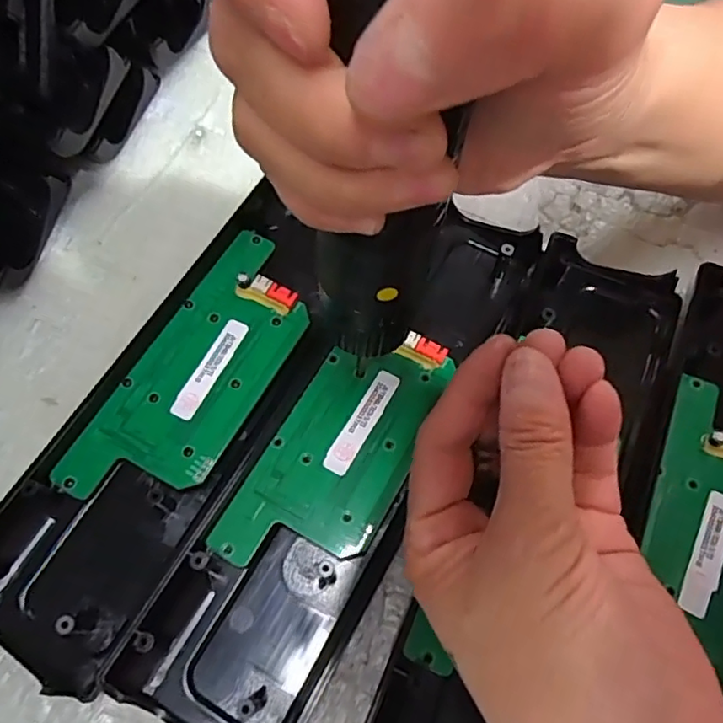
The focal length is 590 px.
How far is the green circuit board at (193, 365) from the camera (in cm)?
25.7
